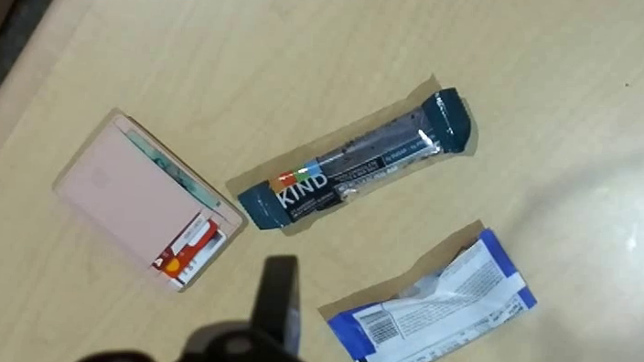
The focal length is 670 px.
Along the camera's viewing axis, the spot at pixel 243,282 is 49.5 cm out.
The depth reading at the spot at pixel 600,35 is 44.3 cm.
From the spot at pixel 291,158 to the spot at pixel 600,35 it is 22.4 cm.
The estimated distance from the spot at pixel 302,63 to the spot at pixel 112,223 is 17.4 cm.
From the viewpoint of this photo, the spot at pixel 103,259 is 49.7 cm away.
